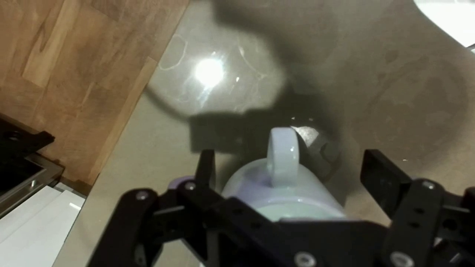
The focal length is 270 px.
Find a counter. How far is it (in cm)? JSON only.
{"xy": [163, 140], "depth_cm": 19.7}
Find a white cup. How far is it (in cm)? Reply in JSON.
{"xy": [252, 185], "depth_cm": 15.7}
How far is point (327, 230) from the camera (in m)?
0.090
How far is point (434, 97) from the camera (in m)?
0.184
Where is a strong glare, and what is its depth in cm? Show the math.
Location: (209, 72)
Edge pixels: (194, 73), (224, 73)
Span in the image = 224 - 194 = 30 px
True span ≈ 2.0 cm
Distance = focal length · true span / span in the image = 270 · 2.0 / 30 = 18.0 cm
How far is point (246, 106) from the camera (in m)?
0.188
